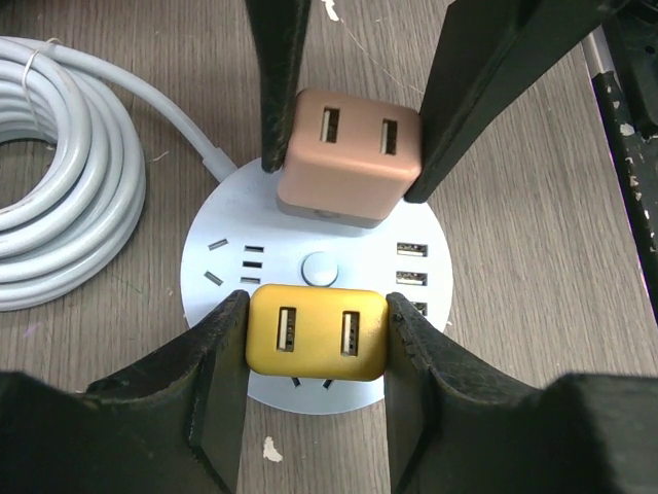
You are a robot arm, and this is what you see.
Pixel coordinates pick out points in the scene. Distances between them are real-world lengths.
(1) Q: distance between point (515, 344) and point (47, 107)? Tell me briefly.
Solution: Straight line: 22.7cm.
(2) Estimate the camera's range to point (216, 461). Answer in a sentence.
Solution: Point (216, 461) sits about 9.4cm away.
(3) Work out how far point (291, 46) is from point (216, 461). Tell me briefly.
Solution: roughly 9.2cm
